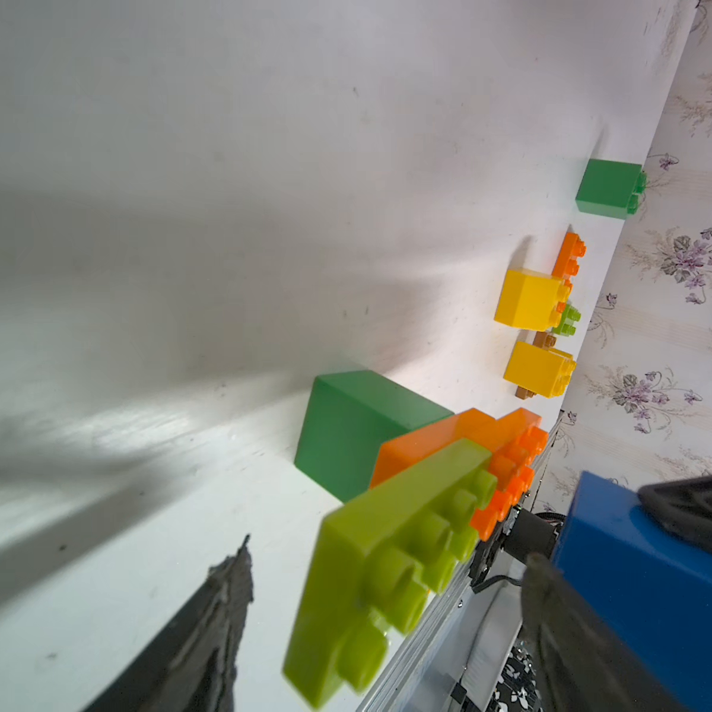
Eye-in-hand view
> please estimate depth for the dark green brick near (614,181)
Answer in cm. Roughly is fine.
31
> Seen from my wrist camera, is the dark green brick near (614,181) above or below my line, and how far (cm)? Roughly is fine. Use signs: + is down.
-6
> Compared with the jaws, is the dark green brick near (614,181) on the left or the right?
right
